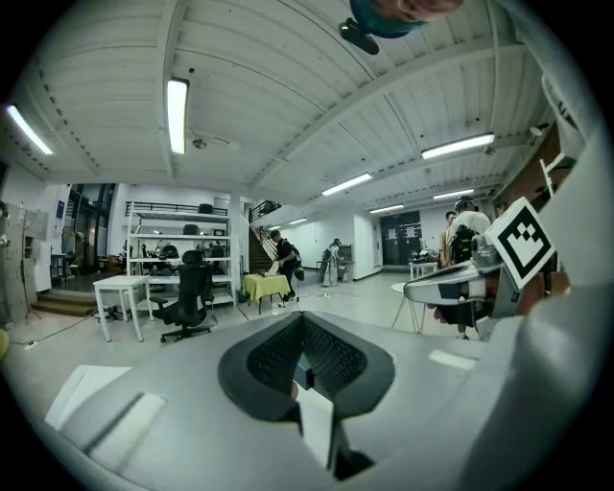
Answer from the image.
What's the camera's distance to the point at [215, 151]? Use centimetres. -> 205.7 cm
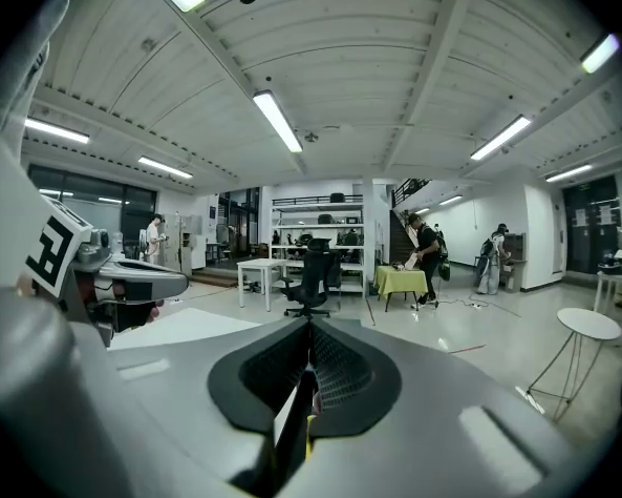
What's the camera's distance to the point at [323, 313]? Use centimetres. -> 219.8 cm
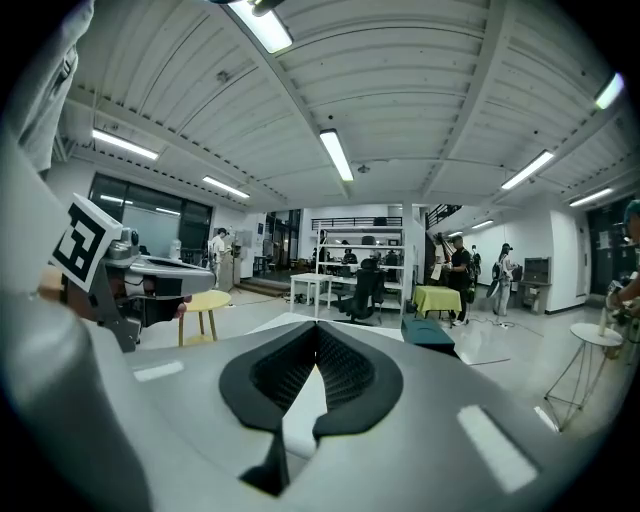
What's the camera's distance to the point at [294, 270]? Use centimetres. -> 540.4 cm
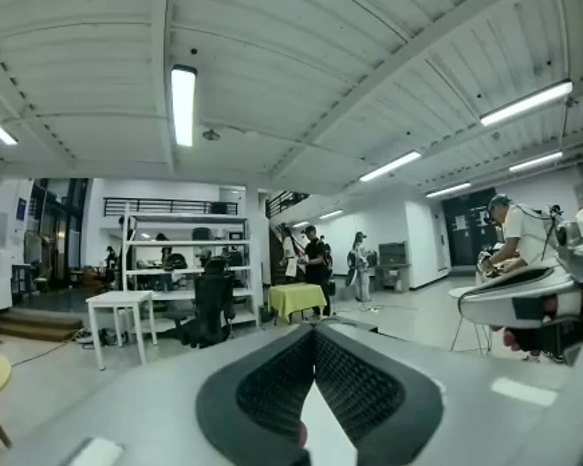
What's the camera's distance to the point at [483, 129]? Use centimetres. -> 207.9 cm
